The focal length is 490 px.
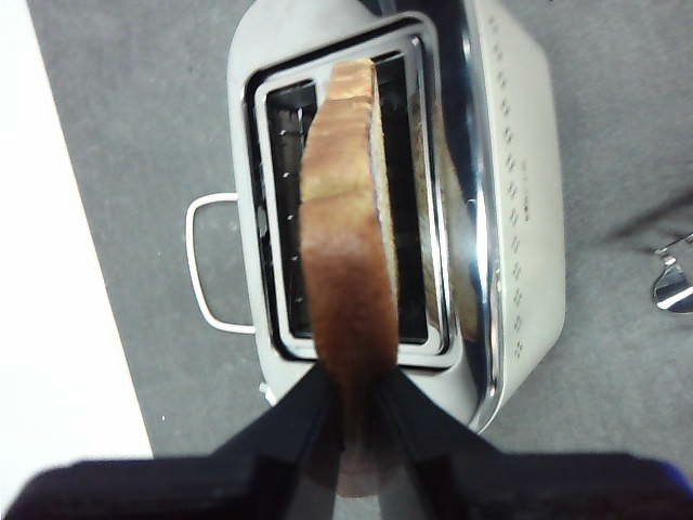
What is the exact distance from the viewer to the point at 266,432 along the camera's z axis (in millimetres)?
85

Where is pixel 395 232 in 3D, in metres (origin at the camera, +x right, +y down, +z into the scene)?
(0.021, -0.014, 0.248)

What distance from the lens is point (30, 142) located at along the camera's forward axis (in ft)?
2.26

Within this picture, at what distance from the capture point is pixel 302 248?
9.5 centimetres

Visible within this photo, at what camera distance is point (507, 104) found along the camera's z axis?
24.2cm

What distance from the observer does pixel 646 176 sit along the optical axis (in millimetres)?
337

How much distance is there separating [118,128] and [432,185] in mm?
565

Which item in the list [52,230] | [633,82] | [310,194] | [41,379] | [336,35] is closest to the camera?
[310,194]

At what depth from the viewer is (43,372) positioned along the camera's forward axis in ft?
2.08

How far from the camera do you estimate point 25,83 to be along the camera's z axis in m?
0.71

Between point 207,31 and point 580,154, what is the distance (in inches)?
16.10

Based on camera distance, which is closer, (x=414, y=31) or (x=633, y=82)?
(x=414, y=31)

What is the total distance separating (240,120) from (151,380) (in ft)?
1.74

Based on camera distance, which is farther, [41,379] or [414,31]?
[41,379]

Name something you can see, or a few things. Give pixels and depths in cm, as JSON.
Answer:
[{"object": "toaster", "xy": [509, 218], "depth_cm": 23.6}]

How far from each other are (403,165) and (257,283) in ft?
0.38

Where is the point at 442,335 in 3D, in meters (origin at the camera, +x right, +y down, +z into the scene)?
(0.041, 0.035, 0.230)

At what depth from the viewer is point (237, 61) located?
11.19 inches
